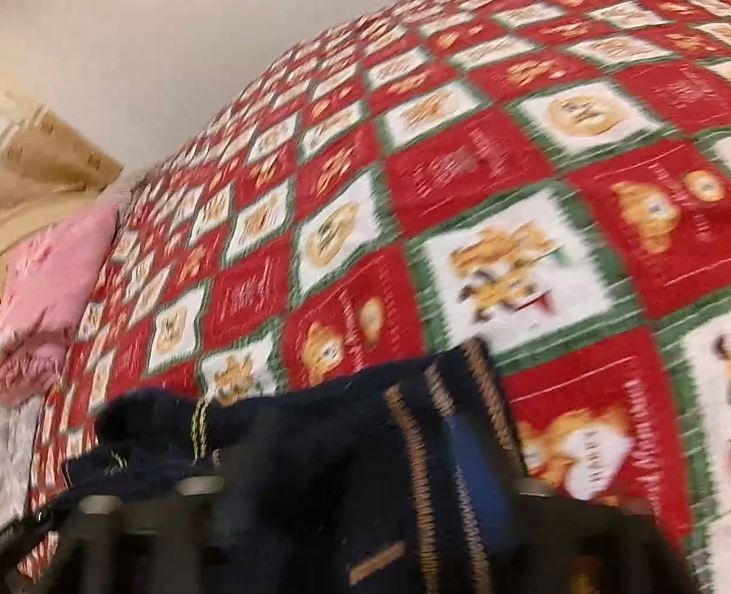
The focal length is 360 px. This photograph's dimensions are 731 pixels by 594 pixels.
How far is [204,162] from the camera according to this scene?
0.643 m

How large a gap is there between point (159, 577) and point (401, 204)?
0.701 feet

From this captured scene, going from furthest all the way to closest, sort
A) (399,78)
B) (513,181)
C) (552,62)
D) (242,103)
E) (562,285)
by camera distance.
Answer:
(242,103) → (399,78) → (552,62) → (513,181) → (562,285)

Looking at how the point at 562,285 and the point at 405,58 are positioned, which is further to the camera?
the point at 405,58

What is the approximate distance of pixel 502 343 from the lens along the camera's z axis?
13.8 cm

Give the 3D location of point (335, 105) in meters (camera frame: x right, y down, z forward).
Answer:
(-0.038, -0.244, 0.408)

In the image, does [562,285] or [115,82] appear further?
[115,82]

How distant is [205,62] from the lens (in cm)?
127.6

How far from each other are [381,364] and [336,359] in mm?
35

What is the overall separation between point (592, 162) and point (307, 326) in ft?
0.627

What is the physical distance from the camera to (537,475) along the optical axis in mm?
107

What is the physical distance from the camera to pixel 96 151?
121.7 cm

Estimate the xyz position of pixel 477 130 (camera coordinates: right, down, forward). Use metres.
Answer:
(0.076, -0.115, 0.218)

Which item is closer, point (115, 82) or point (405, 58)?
point (405, 58)

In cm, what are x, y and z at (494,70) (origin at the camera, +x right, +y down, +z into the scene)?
(11.4, -20.5, 25.9)

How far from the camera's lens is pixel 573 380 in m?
0.115

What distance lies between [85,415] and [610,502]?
55.8cm

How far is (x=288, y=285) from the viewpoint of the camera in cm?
25.1

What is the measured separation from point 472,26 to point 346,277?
0.410 meters

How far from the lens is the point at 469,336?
0.482 feet

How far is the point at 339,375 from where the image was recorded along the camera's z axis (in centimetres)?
17.9

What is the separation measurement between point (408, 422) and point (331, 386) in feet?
0.163

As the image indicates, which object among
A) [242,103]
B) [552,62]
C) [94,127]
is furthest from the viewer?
[94,127]
